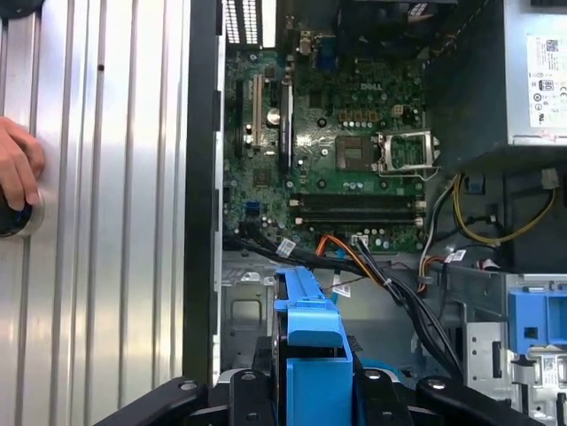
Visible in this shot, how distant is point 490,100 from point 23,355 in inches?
22.45

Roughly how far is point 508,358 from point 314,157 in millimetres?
276

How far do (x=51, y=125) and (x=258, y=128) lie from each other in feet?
0.85

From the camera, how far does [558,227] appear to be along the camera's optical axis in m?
0.35

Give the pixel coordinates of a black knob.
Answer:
[8, 222]

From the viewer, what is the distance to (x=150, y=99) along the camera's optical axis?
17.30 inches

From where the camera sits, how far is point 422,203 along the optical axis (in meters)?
0.41

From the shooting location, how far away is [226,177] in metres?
0.42

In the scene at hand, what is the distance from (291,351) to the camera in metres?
0.12

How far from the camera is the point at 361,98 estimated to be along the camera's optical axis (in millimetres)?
430

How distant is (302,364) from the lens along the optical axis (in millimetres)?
110

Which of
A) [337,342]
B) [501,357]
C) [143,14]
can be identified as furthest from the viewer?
[143,14]

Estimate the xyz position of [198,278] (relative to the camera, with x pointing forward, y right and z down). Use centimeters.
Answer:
(25.5, -6.0, 4.3)

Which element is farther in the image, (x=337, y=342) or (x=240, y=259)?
(x=240, y=259)

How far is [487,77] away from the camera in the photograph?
0.31 meters

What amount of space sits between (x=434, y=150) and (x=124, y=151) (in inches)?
14.69

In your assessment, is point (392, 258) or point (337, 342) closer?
point (337, 342)

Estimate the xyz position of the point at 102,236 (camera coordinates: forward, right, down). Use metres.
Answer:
(0.426, -0.219, 0.022)
